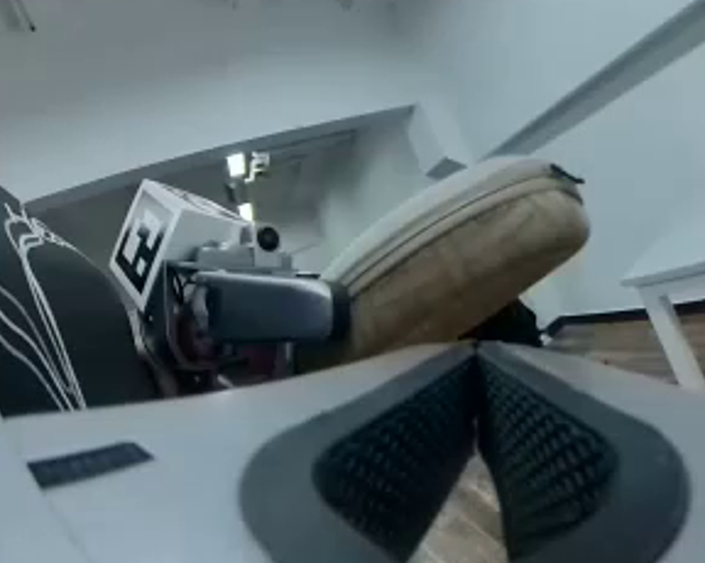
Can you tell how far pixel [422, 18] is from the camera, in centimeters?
212.9 cm

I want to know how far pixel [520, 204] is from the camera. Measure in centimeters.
13.9 cm

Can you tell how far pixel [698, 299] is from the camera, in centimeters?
145.6 cm

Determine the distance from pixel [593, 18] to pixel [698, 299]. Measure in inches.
62.8 in

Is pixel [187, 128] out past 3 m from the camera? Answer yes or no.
no

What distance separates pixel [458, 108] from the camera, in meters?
2.221 m

